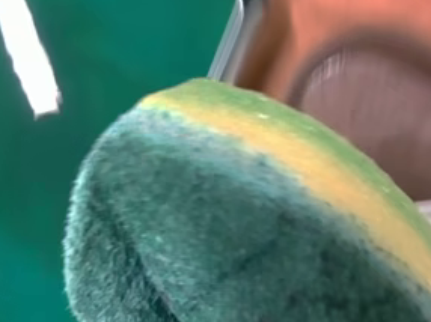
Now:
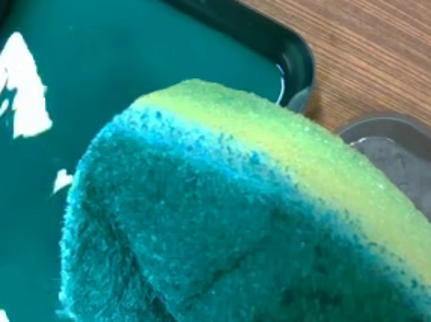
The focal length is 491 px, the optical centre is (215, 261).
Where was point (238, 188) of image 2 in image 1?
moved
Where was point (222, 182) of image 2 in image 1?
moved
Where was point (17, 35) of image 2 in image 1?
out of view
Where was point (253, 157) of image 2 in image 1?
moved
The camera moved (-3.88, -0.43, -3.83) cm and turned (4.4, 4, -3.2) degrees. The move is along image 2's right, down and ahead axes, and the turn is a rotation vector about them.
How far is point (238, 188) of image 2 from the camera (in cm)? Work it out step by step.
Same point in image 1: it moved, so can't triangulate
Estimated depth ≈ 6.1 cm
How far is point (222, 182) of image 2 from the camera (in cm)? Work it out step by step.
Same point in image 1: it moved, so can't triangulate
Estimated depth ≈ 6.1 cm
